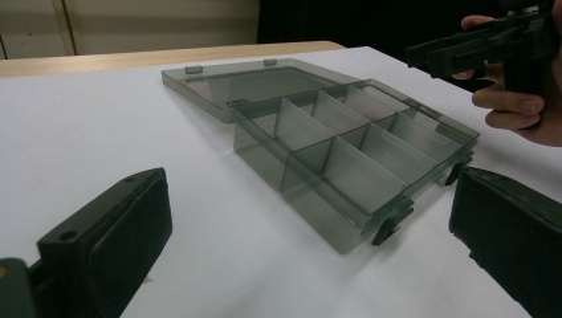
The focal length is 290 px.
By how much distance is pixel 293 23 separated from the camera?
4.554 feet

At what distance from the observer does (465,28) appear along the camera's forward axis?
32.9 cm

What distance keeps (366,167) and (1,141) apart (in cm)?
25.7

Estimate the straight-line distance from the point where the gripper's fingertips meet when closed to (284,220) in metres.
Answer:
0.089

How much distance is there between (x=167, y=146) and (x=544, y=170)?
408mm

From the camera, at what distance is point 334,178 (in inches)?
9.02

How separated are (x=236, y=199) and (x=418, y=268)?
0.421ft

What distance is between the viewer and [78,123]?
0.759ft

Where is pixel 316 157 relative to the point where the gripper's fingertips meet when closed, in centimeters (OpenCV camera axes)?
(1.6, -0.9, 9.9)

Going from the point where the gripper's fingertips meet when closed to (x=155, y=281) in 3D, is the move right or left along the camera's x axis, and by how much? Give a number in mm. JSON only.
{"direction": "left", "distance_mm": 74}

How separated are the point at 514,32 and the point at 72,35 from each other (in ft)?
4.836

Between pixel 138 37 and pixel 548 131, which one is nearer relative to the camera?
pixel 548 131

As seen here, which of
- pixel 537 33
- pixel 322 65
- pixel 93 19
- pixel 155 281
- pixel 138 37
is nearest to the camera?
pixel 155 281

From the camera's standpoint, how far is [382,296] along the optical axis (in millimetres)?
165

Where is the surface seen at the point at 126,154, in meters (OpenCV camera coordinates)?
(-0.116, -0.003, 0.215)

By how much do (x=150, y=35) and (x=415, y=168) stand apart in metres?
1.507

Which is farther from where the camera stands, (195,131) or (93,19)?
(93,19)

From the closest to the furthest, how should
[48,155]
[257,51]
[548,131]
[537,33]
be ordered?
[48,155], [537,33], [548,131], [257,51]

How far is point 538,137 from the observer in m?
0.296

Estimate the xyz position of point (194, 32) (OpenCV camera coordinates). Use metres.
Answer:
(-0.465, -0.675, 1.527)

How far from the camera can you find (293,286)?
159 mm

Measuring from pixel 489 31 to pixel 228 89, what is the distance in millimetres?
276

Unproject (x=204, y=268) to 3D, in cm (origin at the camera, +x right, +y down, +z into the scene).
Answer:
(-4.2, 6.0, 15.7)

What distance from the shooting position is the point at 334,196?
16.6 cm

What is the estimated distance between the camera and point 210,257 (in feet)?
0.534

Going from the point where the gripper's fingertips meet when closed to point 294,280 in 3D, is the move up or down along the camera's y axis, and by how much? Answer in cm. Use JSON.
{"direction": "down", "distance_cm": 6.1}

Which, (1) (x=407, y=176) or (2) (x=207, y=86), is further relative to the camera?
(2) (x=207, y=86)
